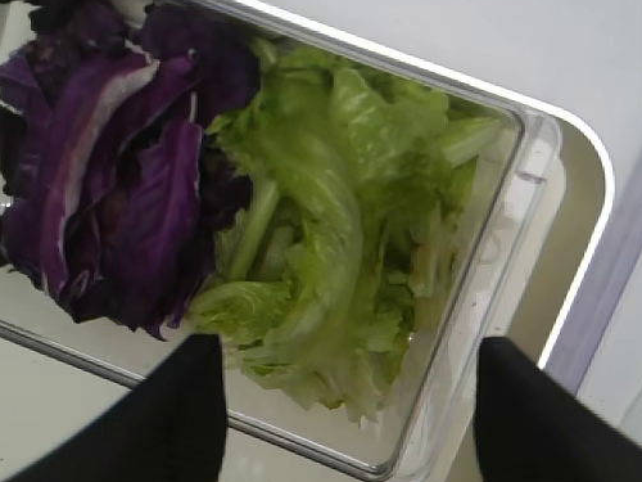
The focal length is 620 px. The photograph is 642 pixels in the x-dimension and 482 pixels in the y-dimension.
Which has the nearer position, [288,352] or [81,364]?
[288,352]

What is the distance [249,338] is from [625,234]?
0.15m

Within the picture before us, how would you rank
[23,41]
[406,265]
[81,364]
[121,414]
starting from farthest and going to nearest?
[81,364] → [23,41] → [406,265] → [121,414]

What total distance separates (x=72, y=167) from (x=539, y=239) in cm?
17.7

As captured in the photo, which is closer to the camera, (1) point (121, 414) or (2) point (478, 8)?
(1) point (121, 414)

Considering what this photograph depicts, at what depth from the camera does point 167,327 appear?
25.4cm

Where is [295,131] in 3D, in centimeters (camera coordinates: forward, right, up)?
(20.5, -0.8, 3.6)

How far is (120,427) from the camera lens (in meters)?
0.09

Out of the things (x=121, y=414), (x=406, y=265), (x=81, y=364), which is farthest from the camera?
(x=81, y=364)

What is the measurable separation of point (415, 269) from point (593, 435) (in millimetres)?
136

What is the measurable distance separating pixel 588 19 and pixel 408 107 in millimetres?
94

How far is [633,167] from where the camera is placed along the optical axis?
23.7 cm

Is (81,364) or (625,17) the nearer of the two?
(625,17)

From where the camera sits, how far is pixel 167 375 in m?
0.10

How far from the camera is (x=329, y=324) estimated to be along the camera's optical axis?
0.23 metres

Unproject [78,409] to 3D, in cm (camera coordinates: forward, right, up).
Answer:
(28.7, -10.6, -7.4)

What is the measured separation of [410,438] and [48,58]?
0.618 ft

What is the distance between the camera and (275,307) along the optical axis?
0.23 m

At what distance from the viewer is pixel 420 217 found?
211 mm

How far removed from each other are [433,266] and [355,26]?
0.328ft

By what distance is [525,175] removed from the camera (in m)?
0.20

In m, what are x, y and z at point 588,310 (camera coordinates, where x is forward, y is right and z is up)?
(0.249, 0.107, -0.028)

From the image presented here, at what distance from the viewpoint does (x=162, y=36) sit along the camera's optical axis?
0.748 ft
